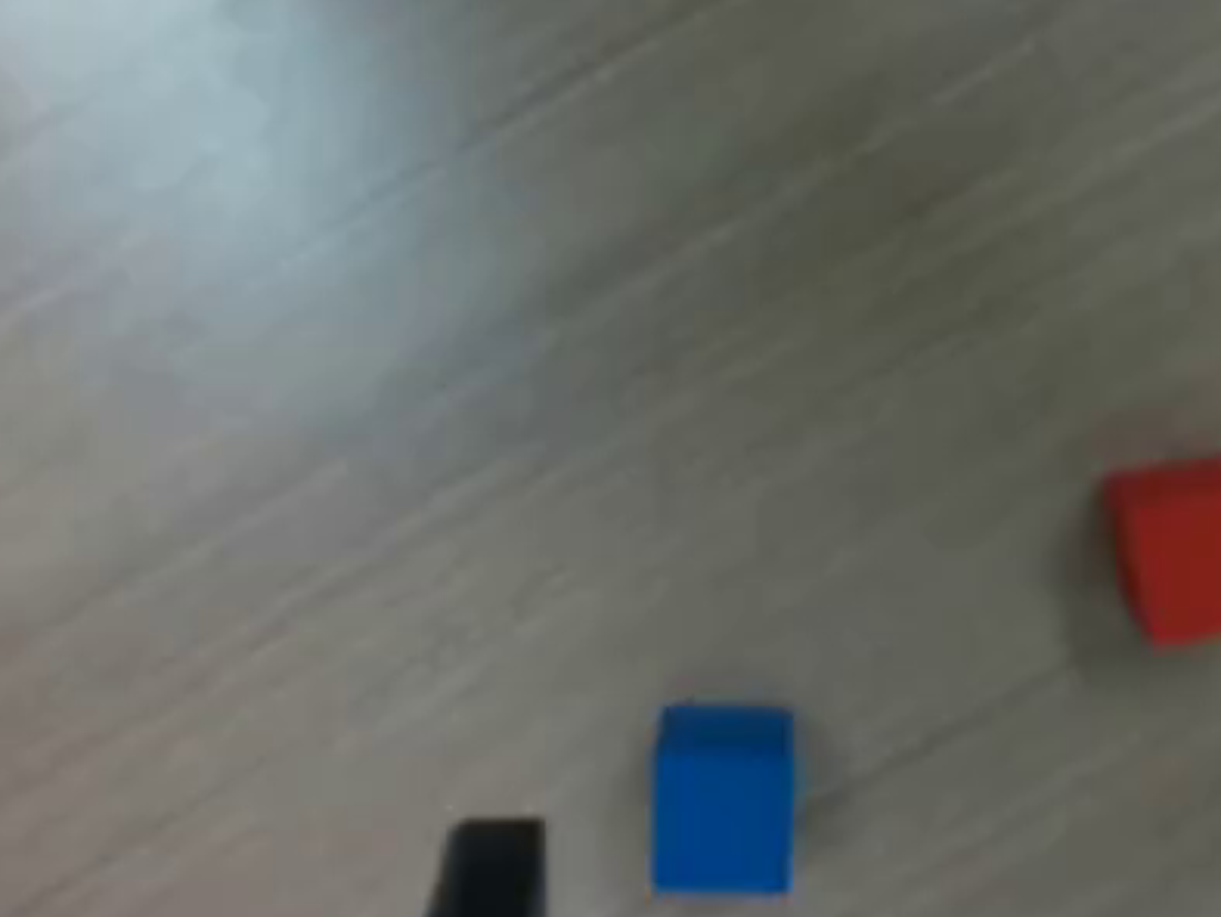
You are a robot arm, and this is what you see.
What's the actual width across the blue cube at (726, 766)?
25 mm.
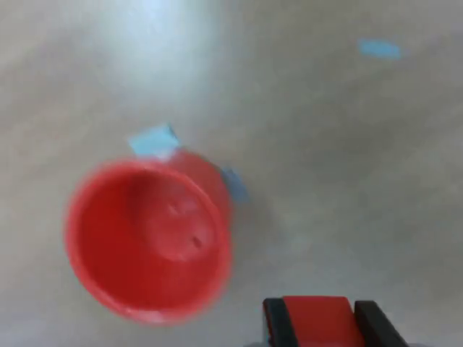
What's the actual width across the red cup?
95 mm.
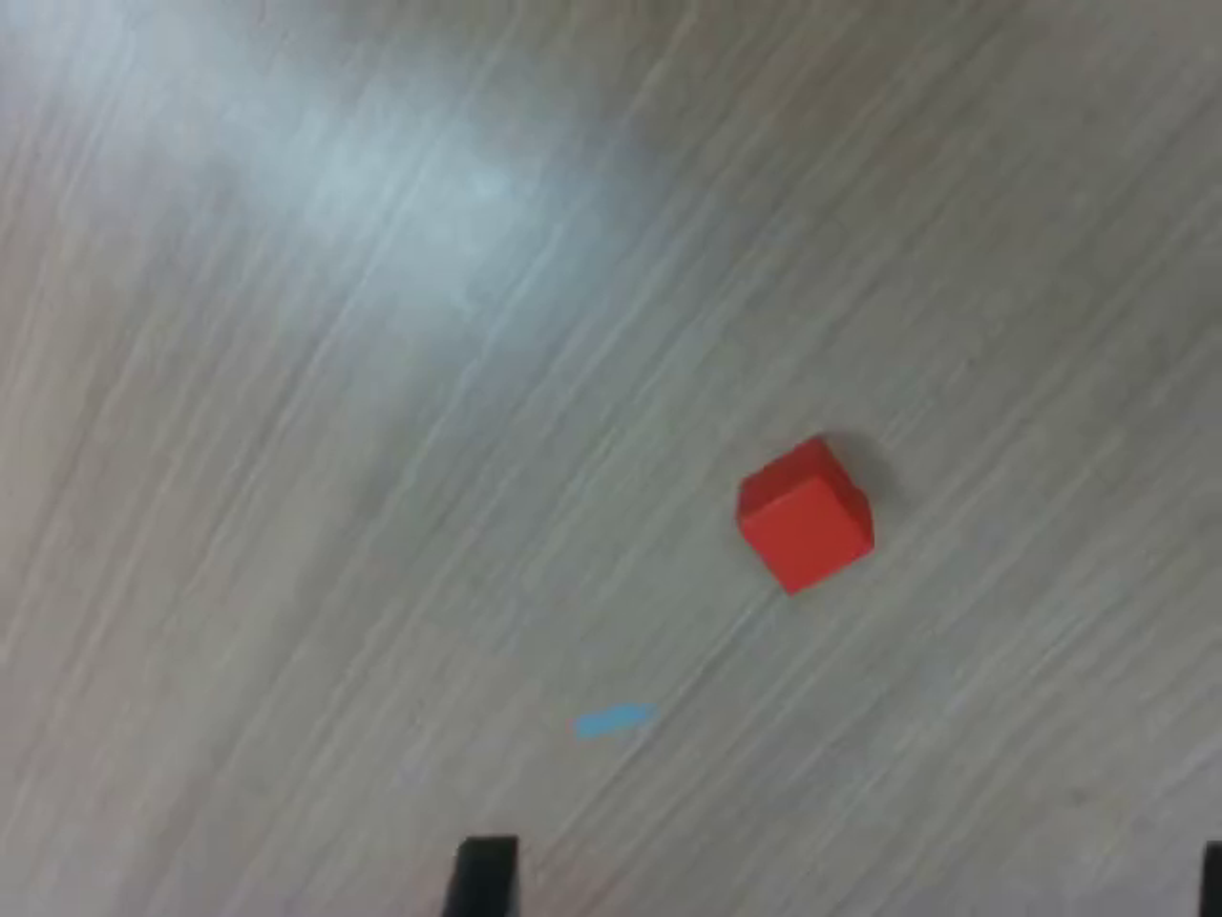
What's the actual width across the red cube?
32 mm.
